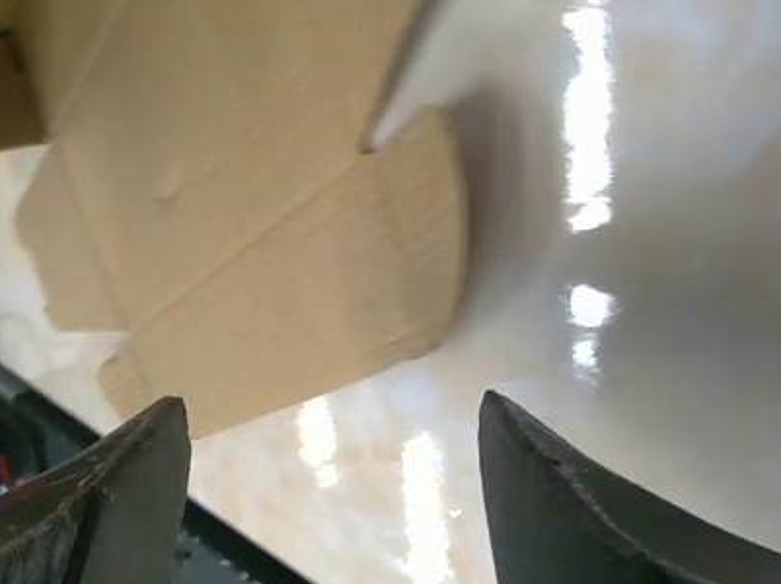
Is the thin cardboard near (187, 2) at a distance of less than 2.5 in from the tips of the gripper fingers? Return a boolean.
False

